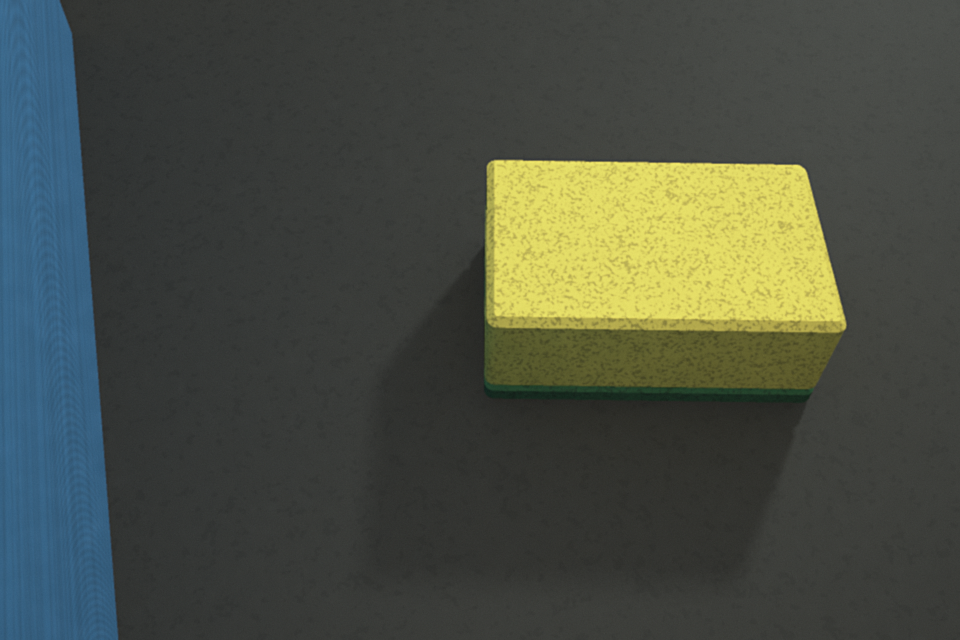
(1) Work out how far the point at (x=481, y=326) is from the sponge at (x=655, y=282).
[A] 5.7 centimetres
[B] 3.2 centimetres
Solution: [A]
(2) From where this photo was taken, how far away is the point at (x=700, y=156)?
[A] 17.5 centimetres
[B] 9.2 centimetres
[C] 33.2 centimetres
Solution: [C]
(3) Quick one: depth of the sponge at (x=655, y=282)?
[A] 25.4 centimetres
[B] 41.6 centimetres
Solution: [A]
